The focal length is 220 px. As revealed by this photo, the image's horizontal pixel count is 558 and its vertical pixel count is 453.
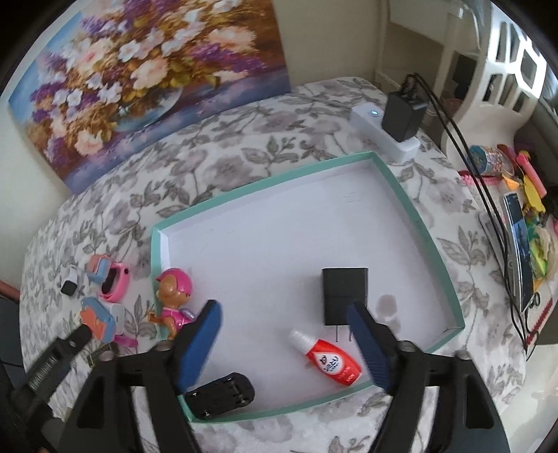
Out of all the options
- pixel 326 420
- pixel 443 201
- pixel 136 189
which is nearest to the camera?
pixel 326 420

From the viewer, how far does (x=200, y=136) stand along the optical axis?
33.3 centimetres

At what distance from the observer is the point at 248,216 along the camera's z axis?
0.251 metres

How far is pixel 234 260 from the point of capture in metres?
0.233

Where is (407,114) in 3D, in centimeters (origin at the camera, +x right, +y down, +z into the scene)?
(15.3, -16.0, 19.3)

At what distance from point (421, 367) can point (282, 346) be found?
15.9 centimetres

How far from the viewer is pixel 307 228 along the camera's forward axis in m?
0.236

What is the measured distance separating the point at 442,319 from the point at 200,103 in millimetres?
511

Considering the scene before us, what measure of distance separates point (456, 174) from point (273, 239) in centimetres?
30.8

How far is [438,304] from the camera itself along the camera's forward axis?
0.185 meters

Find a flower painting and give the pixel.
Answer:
[139,73]

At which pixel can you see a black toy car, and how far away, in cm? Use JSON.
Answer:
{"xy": [219, 396], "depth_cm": 15.8}

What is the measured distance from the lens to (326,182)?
255 mm

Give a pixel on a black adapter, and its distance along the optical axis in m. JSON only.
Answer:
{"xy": [402, 115], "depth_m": 0.201}

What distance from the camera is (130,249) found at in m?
0.263

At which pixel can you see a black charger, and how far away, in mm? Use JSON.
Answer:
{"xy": [344, 292], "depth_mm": 178}

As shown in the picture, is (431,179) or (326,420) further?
(431,179)

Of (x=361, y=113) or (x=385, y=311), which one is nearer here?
(x=385, y=311)

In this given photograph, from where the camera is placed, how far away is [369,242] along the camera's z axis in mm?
222

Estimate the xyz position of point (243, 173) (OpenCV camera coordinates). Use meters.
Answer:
(-0.055, -0.099, 0.281)

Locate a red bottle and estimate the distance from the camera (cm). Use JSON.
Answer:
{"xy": [332, 362], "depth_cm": 16.4}

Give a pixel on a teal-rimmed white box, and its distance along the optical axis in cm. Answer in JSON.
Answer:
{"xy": [423, 229], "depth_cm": 19.4}

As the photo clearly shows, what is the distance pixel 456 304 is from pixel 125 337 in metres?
0.388
